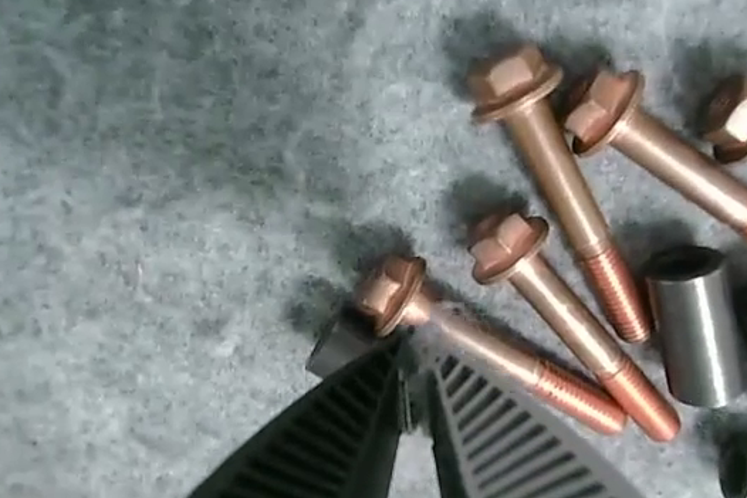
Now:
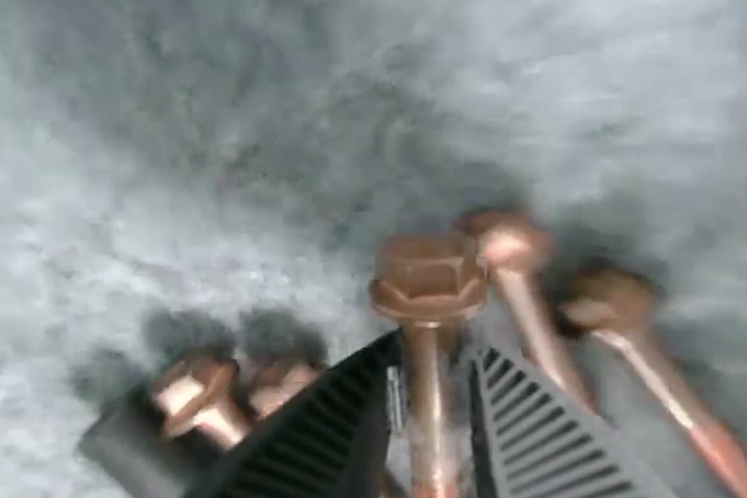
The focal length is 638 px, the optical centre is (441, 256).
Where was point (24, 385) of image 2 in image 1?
[250, 332]
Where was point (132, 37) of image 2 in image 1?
out of view
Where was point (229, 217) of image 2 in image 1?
[376, 127]
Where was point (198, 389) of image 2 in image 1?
[395, 287]
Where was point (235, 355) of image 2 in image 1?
[417, 252]
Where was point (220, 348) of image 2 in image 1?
[402, 252]
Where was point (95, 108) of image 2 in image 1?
[240, 62]
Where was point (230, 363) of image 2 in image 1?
[416, 260]
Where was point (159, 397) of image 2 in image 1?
[366, 303]
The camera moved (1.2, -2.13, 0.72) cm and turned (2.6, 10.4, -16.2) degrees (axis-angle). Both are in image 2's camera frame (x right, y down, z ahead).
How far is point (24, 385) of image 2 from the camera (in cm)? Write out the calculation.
Match in image 1: (250, 332)
Lens distortion: small
With the camera's turn undone = (250, 332) rotated by (-2.6, -10.4, 16.2) degrees = (96, 290)
Disparity in y = 290 - 385 = -95 px
Pixels from centre = 290 - 256 = 34 px
Depth = (focal length × move down - pixels from centre × move ahead) / disparity = (638 × (-2.13) - 34 × 0.72) / (-95) = (-1358.94 - 24.48) / (-95) = -1383.42 / (-95) = 14.6 cm
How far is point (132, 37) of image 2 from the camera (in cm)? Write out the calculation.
Match in image 1: out of view, so can't triangulate
Estimated depth ≈ 12.3 cm
